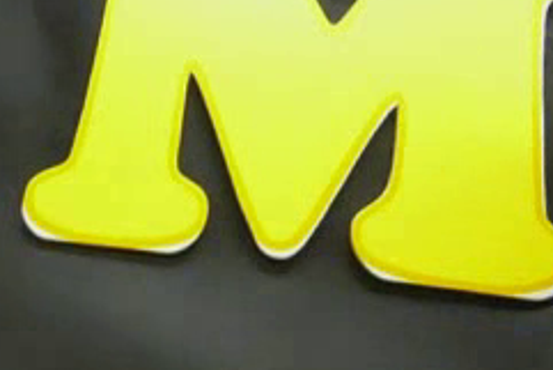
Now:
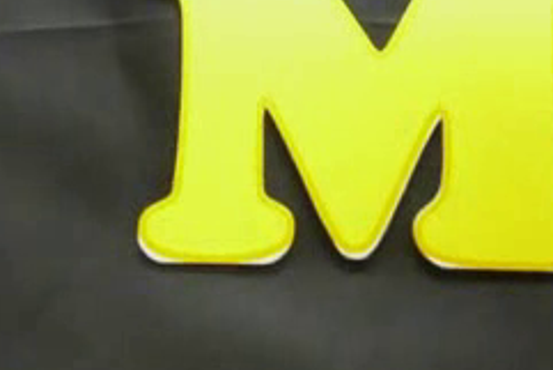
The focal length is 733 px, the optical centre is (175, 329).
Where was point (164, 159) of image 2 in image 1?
[66, 122]
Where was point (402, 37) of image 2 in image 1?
[360, 13]
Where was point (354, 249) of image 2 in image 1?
[277, 245]
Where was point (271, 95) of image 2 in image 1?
[200, 61]
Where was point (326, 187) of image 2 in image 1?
[252, 170]
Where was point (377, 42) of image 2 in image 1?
[331, 15]
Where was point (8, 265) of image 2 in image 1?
out of view
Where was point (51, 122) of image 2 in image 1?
out of view
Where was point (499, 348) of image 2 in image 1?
out of view
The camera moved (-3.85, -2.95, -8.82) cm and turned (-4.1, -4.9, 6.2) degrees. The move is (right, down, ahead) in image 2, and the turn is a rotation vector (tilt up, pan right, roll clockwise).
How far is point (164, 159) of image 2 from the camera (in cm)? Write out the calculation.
Match in image 1: (66, 122)
Lens distortion: too large to triangulate
Depth ≈ 49.8 cm
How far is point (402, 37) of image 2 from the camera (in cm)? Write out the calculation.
Match in image 1: (360, 13)
Lens distortion: too large to triangulate
Depth ≈ 48.4 cm
